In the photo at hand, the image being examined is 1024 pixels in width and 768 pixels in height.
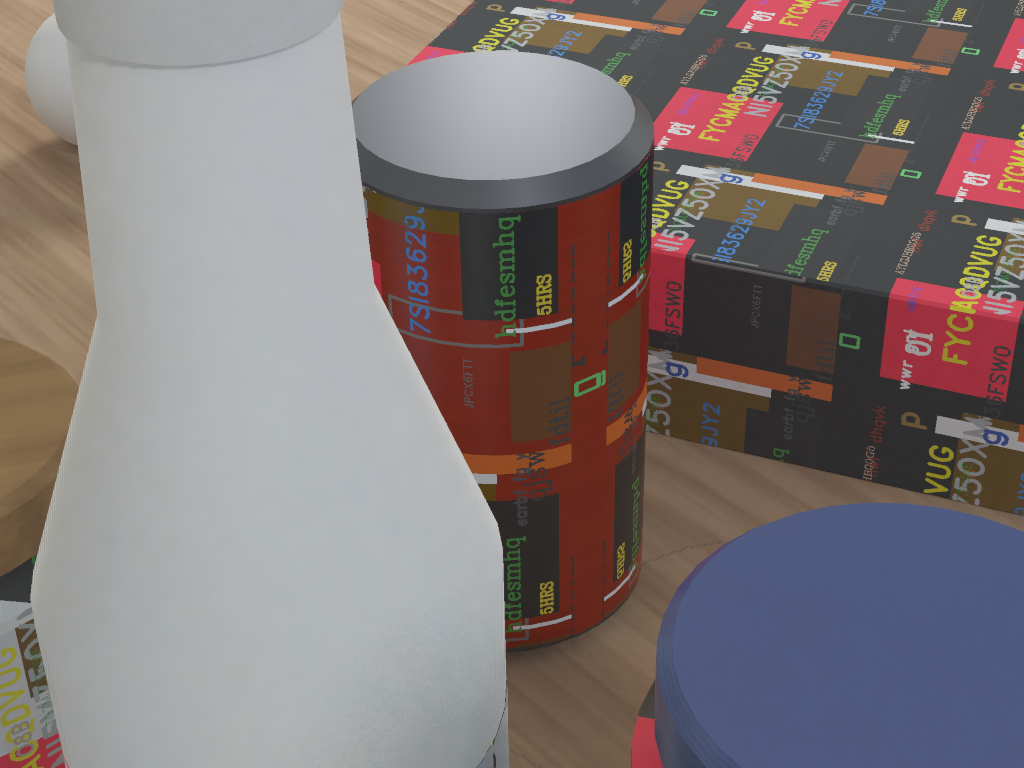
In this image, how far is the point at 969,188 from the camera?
1.573 feet

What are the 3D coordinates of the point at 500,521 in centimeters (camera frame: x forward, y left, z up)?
(39.4, 0.2, -2.9)

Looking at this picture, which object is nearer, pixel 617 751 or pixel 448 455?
pixel 448 455

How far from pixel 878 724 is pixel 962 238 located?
0.258m

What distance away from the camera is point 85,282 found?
55.7cm

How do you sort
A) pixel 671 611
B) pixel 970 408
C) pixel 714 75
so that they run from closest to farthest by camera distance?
pixel 671 611 → pixel 970 408 → pixel 714 75

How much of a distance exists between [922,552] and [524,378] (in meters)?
0.138

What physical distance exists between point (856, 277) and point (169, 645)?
0.270m

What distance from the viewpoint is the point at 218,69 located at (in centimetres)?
18.2

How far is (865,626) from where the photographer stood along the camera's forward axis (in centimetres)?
23.6

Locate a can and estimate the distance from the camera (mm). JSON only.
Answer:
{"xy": [525, 305], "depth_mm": 364}

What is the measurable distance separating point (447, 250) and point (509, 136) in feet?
0.091

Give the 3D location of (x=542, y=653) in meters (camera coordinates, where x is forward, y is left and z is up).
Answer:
(0.421, -0.007, -0.061)

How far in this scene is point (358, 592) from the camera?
21.2 centimetres

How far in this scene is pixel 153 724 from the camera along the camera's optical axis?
0.703ft

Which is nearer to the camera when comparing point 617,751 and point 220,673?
point 220,673

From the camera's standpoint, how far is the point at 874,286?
1.447 ft

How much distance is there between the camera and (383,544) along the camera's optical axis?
8.37 inches
